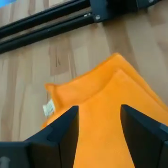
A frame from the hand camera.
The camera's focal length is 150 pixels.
Euclidean distance to the white tag seen at (48, 108) from fingertips:
19cm
